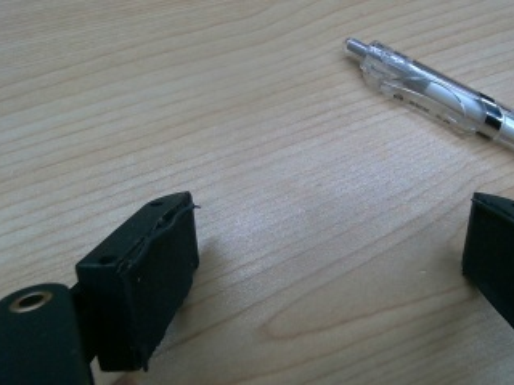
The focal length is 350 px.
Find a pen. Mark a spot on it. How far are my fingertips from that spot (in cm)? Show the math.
Where the fingertips would meet: pixel (328, 212), depth ≈ 11.2 cm
Pen: pixel (400, 76), depth ≈ 12.8 cm
Forward = object depth - fingertip depth = 12.8 - 11.2 = 1.6 cm
Right of the fingertips ≈ 2.8 cm
Down from the fingertips ≈ -4.9 cm
Total distance = √(forward² + right² + down²) = √(1.6² + 2.8² + (-4.9)²) = 5.9 cm
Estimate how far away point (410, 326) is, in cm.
9.4
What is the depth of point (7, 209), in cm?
11.0
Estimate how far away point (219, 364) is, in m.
0.090
